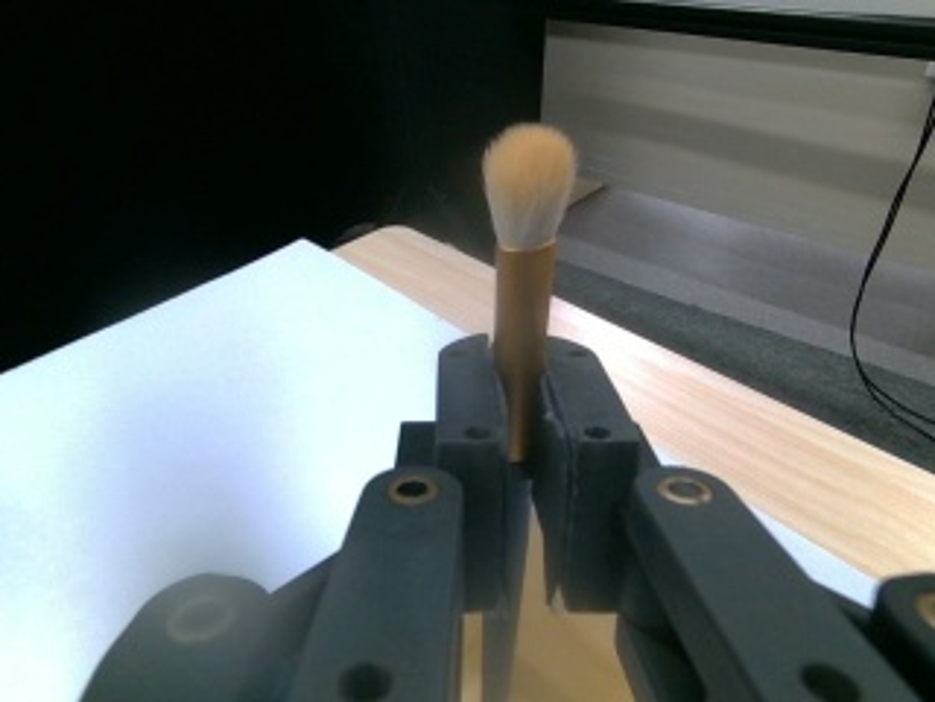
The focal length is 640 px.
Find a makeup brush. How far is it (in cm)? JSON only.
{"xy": [524, 212], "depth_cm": 8.3}
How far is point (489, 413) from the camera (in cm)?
8.3
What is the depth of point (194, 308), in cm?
49.8
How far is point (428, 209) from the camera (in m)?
1.244
